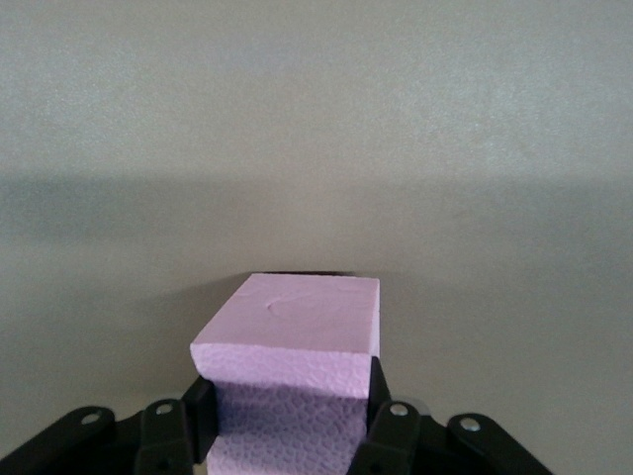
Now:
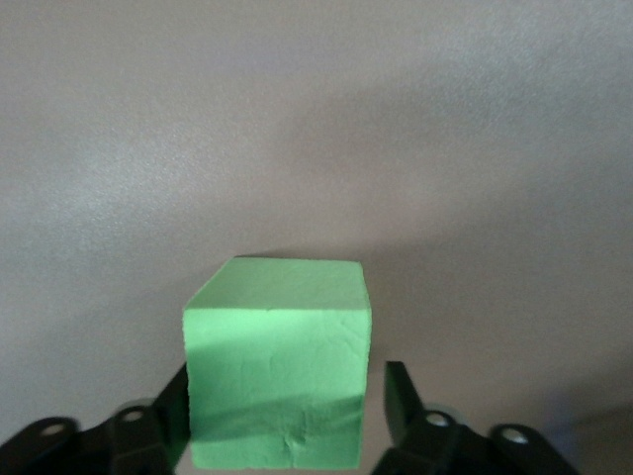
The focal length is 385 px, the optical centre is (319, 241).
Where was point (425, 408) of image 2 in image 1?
on the gripper
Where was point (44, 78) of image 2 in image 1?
out of view
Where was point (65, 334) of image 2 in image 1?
out of view
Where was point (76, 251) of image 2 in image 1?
out of view
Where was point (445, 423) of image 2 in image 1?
on the gripper
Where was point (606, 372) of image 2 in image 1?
out of view
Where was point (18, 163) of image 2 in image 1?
out of view
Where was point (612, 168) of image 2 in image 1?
out of view
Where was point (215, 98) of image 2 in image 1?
out of view
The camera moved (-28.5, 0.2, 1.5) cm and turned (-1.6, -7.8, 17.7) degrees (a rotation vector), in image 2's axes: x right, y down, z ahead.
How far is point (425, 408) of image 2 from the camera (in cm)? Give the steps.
Match in image 1: it moves with the camera, so can't triangulate
Estimated depth ≈ 12.1 cm
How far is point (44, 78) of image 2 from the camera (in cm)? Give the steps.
Match in image 1: out of view, so can't triangulate
Estimated depth ≈ 15.8 cm
